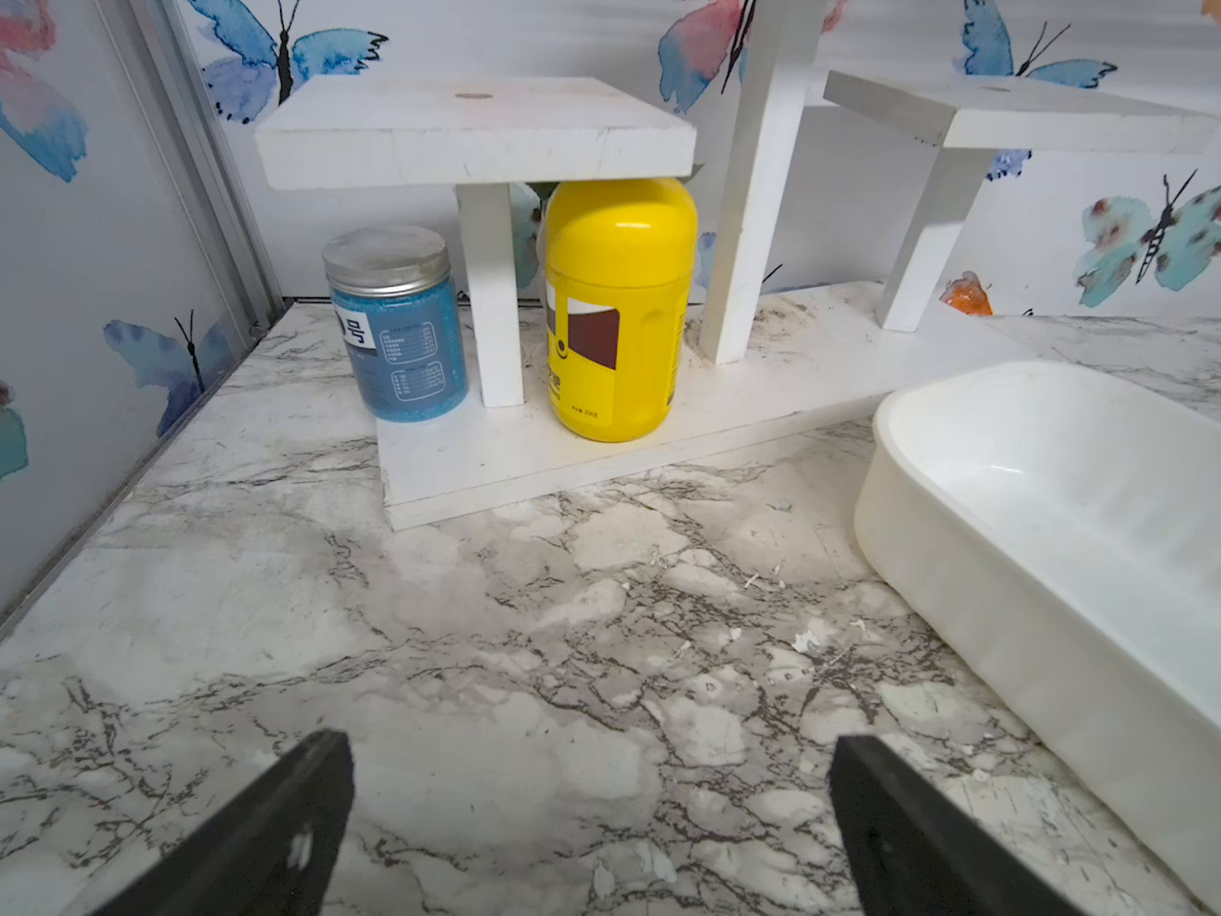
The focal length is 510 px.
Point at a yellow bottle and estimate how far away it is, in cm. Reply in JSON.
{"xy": [620, 227], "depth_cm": 21.4}
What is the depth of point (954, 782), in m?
0.188
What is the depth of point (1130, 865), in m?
0.171
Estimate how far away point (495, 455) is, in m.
0.276
